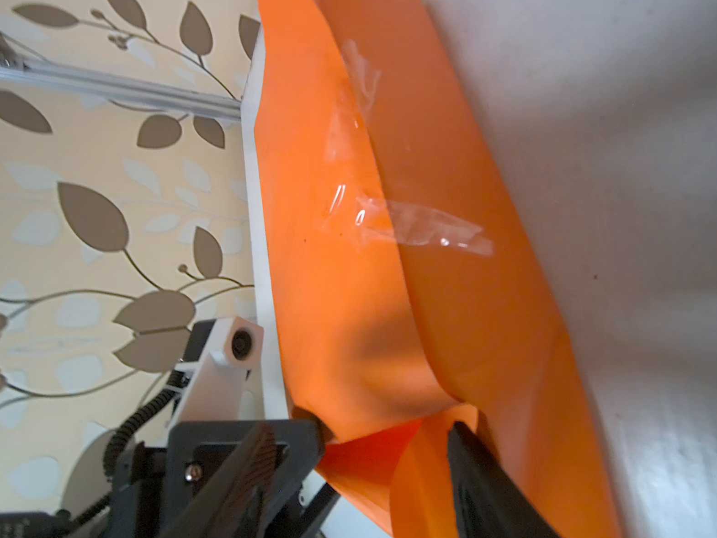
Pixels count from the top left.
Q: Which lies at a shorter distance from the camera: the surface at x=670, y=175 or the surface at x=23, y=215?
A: the surface at x=670, y=175
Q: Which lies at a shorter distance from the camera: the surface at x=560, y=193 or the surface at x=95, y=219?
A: the surface at x=560, y=193
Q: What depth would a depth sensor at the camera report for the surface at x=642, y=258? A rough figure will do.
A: 10 cm
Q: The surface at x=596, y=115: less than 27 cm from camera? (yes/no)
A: yes
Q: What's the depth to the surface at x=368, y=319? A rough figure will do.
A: 11 cm
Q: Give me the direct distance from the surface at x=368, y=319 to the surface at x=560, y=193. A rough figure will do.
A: 9 cm
